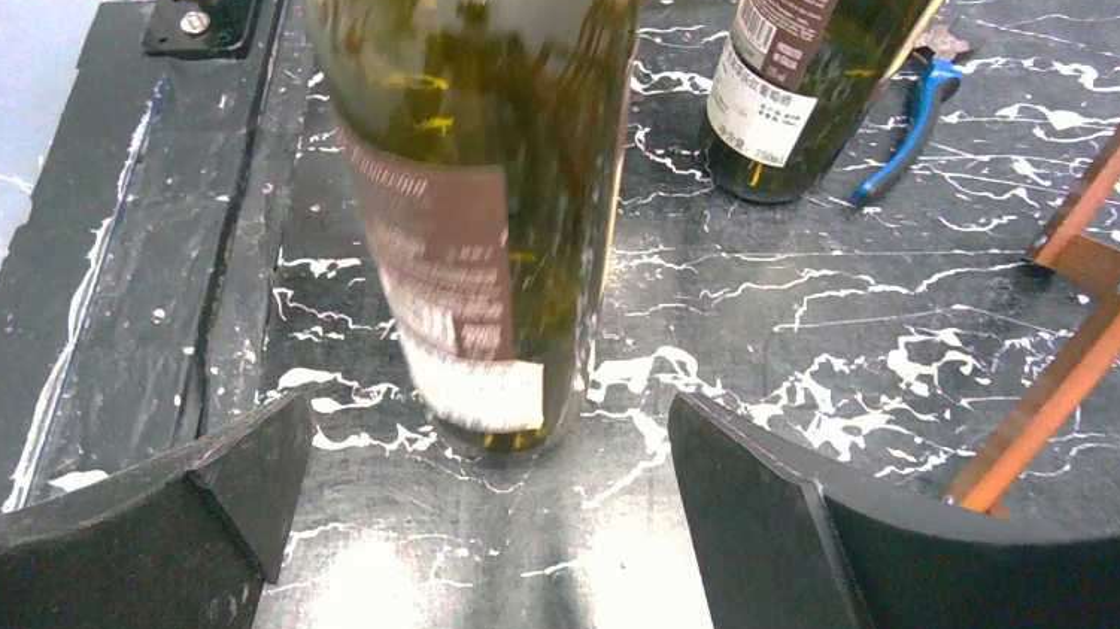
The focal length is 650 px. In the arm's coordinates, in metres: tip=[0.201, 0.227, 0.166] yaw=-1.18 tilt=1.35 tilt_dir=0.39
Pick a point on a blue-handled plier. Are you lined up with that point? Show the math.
Blue-handled plier: at (941, 48)
Spot straight below the gripper: (497, 525)
Gap right in the picture: about 0.267 m
Gap up in the picture: about 0.261 m
Picture right, in the arm's axes = (cos(yaw), sin(yaw)) = (cos(-1.18), sin(-1.18)) = (0.381, -0.925)
Picture up, in the arm's axes = (-sin(yaw), cos(yaw)) = (0.925, 0.381)
Move = gap right * picture right + gap up * picture up = 0.267 * (0.381, -0.925) + 0.261 * (0.925, 0.381) = (0.343, -0.148) m
Target = tip + move = (0.201, 0.227) + (0.343, -0.148) = (0.544, 0.079) m
Distance to move = sqrt(0.343^2 + (-0.148)^2) = 0.374 m
Lined up (within 0.02 m)? 0.374 >= 0.02, so no
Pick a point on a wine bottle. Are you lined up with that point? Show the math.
Wine bottle: at (832, 14)
Spot straight below the gripper: (497, 525)
Gap right in the picture: about 0.132 m
Gap up in the picture: about 0.163 m
Picture right, in the arm's axes = (cos(yaw), sin(yaw)) = (cos(-1.18), sin(-1.18)) = (0.381, -0.925)
Picture up, in the arm's axes = (-sin(yaw), cos(yaw)) = (0.925, 0.381)
Move = gap right * picture right + gap up * picture up = 0.132 * (0.381, -0.925) + 0.163 * (0.925, 0.381) = (0.201, -0.060) m
Target = tip + move = (0.201, 0.227) + (0.201, -0.060) = (0.402, 0.167) m
Distance to move = sqrt(0.201^2 + (-0.060)^2) = 0.210 m
Lined up (within 0.02 m)? 0.210 >= 0.02, so no
